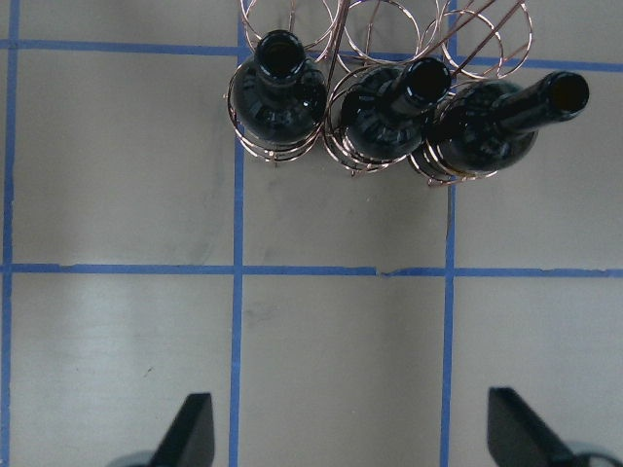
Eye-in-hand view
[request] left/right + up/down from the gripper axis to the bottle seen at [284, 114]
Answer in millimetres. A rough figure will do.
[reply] left 34 / up 129
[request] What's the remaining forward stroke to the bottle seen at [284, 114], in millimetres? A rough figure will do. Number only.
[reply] 178
